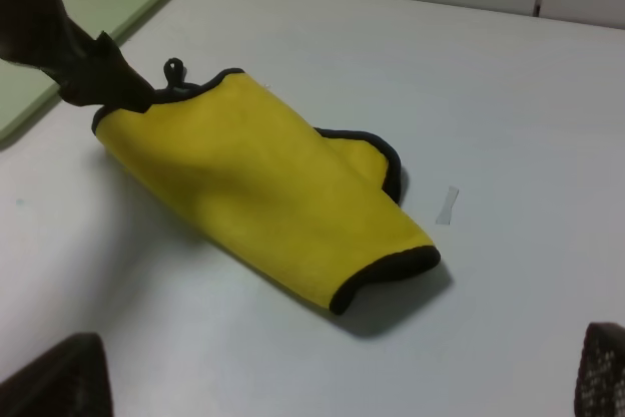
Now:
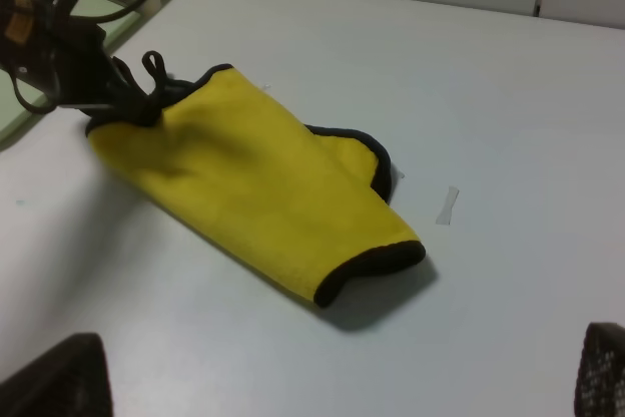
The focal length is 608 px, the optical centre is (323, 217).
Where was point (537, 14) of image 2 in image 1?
[537, 14]
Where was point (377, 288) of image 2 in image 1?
[391, 293]
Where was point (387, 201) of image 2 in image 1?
[399, 205]
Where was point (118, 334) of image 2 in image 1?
[132, 341]
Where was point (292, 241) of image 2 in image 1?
[306, 247]
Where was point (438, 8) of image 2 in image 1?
[442, 8]
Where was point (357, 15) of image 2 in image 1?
[361, 15]
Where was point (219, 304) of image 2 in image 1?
[233, 310]
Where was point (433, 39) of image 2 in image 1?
[438, 40]
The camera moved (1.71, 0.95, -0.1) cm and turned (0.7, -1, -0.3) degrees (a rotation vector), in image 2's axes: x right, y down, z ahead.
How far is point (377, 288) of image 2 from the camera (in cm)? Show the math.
Match in image 1: (391, 293)
Lens distortion: small
Without the rotation = (391, 293) rotated by (-0.7, 1, 0.3) degrees = (401, 301)
Shift in x = 401 - 377 = 24 px
Pixels from centre = 401 - 323 = 78 px
Depth = (focal length * move right - pixels from centre * move ahead) / shift = (608 * 1.71 - 78 * (-0.1)) / 24 = (1039.68 - (-7.8)) / 24 = 1047.48 / 24 = 43.6 cm
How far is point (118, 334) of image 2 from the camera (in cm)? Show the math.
Match in image 1: (132, 341)
Lens distortion: small
Without the rotation = (132, 341) rotated by (-0.7, 1, 0.3) degrees = (142, 347)
Shift in x = 142 - 118 = 24 px
Pixels from centre = 142 - 323 = -181 px
Depth = (focal length * move right - pixels from centre * move ahead) / shift = (608 * 1.71 - (-181) * (-0.1)) / 24 = (1039.68 - 18.1) / 24 = 1021.58 / 24 = 42.6 cm
